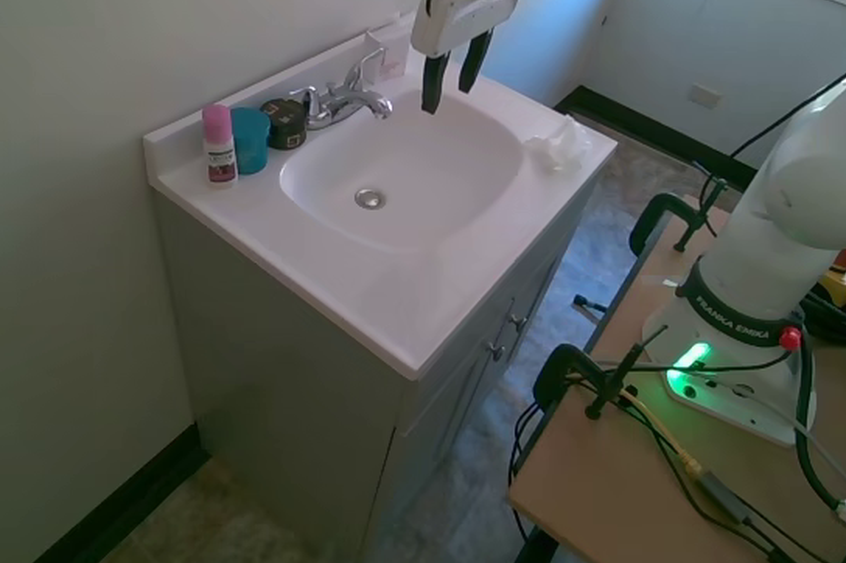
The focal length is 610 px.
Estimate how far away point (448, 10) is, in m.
0.662
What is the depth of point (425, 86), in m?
0.769
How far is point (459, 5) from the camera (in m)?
0.678
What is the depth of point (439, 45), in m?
0.686
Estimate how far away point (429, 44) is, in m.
0.680
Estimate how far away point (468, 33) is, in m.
0.733
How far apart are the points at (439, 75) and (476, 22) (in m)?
0.077
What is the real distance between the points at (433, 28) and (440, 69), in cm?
7.4
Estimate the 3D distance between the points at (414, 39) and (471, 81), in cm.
16.9
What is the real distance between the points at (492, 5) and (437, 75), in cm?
10.9
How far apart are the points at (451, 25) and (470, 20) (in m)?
0.044
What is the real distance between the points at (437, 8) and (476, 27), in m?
0.098
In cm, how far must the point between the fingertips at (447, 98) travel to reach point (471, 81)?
4.5
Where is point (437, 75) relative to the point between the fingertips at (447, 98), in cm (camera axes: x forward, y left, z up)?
-7.8, 1.8, 1.5
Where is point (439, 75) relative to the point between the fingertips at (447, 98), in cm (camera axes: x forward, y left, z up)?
-7.9, 1.6, 1.5
